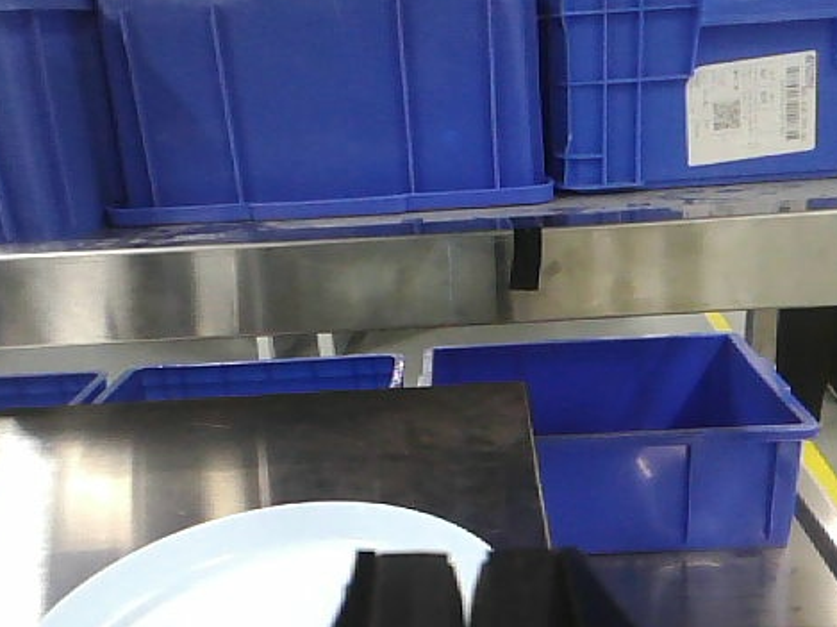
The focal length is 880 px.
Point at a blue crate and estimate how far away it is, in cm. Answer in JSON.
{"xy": [670, 436], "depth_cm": 106.7}
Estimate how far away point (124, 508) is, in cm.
45.7
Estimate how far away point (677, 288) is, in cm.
53.9
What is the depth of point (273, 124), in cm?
68.1
